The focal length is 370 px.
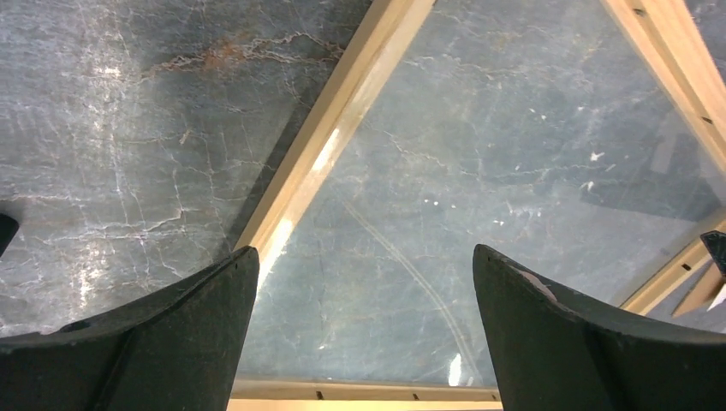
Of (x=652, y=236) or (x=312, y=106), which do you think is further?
(x=652, y=236)

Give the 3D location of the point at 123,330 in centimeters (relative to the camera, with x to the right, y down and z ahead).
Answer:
(-4.7, 2.4, 7.0)

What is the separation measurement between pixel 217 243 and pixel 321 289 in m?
0.072

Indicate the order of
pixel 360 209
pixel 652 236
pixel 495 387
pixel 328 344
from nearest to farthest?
pixel 360 209 → pixel 328 344 → pixel 652 236 → pixel 495 387

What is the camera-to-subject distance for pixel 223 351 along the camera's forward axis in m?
0.112

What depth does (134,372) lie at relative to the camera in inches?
2.75

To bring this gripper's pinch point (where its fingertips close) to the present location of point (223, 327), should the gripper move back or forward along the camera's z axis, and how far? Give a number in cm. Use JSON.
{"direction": "back", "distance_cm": 3.7}

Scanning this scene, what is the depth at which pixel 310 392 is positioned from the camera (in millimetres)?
278

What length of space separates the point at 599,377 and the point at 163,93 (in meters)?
0.158

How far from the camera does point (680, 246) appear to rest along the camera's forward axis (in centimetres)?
36.7

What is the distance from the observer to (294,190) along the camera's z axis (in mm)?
179

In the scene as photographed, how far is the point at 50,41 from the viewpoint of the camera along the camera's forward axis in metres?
0.119

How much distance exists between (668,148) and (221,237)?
30.7cm

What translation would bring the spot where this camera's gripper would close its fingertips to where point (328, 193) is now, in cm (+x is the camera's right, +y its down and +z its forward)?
(-1.9, -2.6, 3.9)

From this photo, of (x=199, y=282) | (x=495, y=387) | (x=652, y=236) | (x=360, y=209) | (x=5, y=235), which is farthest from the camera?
(x=495, y=387)

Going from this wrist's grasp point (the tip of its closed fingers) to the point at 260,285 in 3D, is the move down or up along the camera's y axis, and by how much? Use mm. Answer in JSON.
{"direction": "down", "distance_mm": 26}

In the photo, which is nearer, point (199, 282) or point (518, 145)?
point (199, 282)

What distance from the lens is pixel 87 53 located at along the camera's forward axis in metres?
0.124

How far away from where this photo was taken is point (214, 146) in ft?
0.512

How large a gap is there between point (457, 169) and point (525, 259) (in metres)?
0.120

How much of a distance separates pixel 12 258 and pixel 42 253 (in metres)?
0.010

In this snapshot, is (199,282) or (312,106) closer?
(199,282)

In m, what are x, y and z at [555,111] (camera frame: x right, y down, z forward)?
(0.106, -0.054, 0.209)

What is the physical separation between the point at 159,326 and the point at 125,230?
0.108m

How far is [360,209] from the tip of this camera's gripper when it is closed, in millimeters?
55

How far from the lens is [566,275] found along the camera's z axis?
322 mm

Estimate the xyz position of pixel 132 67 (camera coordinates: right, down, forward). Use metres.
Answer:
(-0.084, -0.050, 0.130)
